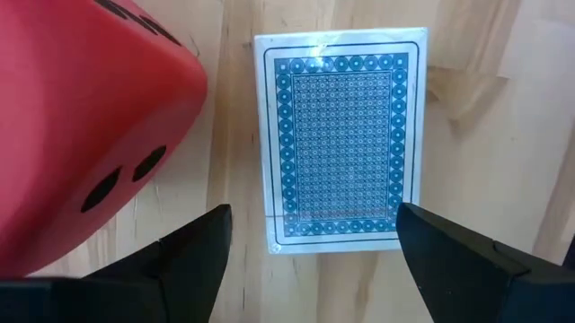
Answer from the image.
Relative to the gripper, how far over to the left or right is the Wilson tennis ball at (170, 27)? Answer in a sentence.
No Wilson tennis ball in view, so I can't say.
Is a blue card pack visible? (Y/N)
Y
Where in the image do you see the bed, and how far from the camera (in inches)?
I don't see a bed.
